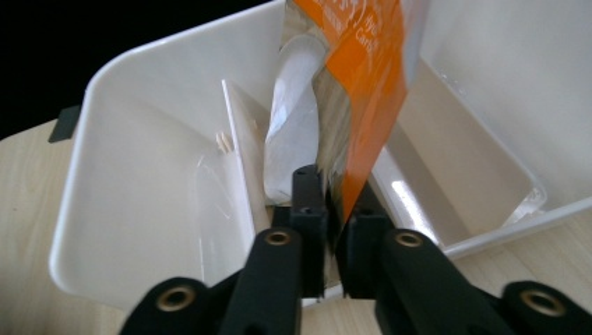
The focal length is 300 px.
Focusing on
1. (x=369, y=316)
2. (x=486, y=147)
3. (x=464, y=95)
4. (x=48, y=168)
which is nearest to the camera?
(x=486, y=147)

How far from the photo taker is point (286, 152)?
0.410ft

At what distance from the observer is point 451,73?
0.721 feet

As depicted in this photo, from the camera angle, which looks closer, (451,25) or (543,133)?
(543,133)

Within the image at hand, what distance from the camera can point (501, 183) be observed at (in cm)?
13.1

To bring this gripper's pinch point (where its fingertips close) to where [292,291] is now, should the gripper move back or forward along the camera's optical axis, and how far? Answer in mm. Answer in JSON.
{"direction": "back", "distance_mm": 58}

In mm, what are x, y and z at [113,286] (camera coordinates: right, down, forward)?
(-71, 47, 118)

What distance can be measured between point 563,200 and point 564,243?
24mm

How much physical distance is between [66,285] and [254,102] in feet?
0.472

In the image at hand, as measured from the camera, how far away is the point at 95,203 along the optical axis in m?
0.126

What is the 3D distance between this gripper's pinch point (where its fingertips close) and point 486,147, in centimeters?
8.0

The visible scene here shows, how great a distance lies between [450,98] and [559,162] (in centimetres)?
7.7

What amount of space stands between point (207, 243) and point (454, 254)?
141 millimetres

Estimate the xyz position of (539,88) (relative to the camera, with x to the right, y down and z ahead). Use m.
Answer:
(0.133, -0.043, 0.164)

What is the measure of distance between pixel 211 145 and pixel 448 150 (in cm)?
16.0

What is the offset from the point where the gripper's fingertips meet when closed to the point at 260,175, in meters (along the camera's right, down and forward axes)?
(-0.028, -0.002, 0.053)

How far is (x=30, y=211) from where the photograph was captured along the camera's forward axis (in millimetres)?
245

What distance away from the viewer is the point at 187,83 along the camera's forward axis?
0.611ft

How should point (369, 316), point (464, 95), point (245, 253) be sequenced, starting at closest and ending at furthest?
point (369, 316), point (245, 253), point (464, 95)

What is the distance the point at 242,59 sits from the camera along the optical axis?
0.183 meters

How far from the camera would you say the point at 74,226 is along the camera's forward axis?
0.111m

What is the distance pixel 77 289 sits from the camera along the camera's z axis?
0.102 metres

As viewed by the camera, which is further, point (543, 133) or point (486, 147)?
point (543, 133)

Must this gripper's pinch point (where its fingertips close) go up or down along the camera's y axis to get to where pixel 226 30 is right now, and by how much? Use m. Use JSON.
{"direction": "up", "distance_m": 0.083}

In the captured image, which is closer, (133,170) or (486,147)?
(486,147)

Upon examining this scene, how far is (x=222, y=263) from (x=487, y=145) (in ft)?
0.507

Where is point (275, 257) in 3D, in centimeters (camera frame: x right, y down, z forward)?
(-0.4, 1.9, 6.4)
